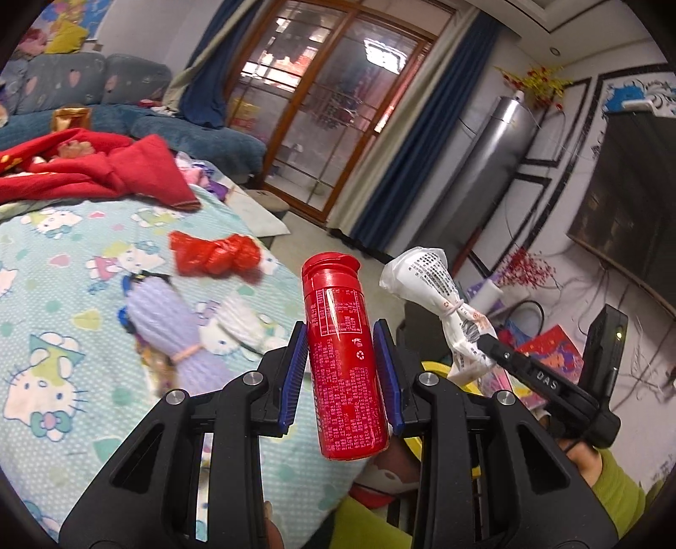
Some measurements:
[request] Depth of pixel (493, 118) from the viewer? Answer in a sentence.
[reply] Its depth is about 1.42 m.
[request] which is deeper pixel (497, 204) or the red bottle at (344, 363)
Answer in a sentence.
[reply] It would be pixel (497, 204).
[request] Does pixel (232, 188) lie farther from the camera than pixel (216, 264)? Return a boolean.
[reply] True
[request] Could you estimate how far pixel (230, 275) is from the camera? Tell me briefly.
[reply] Roughly 0.36 m.
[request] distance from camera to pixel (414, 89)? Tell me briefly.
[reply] Close to 1.62 m.
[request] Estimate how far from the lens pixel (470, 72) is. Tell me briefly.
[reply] 1.47 m from the camera.
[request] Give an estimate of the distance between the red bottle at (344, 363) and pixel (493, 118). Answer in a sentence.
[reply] The distance is about 2.08 m.
